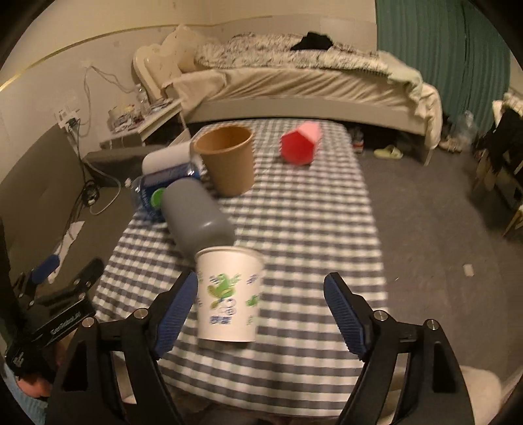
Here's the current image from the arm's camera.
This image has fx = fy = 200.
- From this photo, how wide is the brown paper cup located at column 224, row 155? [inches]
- 2.9 in
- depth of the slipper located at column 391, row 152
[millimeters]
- 1184 mm
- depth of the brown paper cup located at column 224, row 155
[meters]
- 0.253 m
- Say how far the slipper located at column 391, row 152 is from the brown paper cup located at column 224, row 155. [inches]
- 55.8 in
